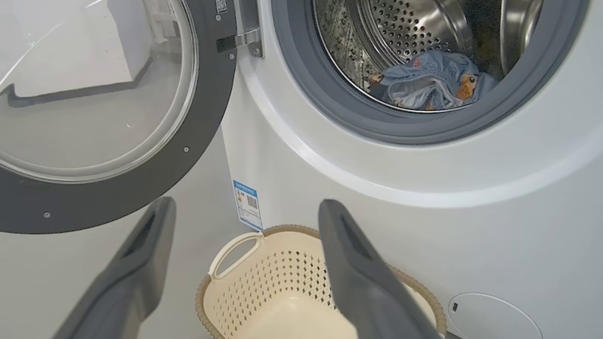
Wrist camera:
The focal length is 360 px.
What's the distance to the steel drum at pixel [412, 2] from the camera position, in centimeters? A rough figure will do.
68 centimeters.
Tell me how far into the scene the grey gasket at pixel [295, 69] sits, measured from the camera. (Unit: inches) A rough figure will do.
20 inches.
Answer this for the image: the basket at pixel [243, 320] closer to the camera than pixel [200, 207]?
Yes.
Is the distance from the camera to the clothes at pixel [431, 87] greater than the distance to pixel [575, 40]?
Yes.
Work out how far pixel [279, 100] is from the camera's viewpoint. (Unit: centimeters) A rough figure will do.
55 centimeters.
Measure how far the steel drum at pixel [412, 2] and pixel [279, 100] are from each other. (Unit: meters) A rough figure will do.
0.33 meters.
